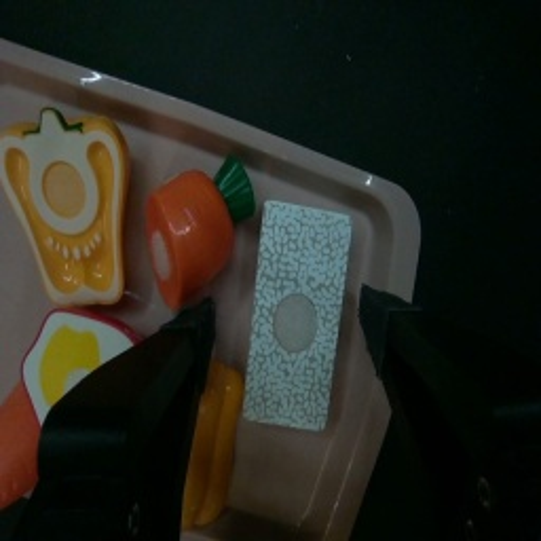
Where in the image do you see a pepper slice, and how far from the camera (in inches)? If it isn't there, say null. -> <68, 195>, 5.4 inches
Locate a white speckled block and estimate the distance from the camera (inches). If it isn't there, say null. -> <296, 313>, 5.7 inches
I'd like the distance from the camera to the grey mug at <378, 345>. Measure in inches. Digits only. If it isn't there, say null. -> null
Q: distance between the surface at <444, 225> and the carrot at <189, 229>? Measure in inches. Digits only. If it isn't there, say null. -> 4.7
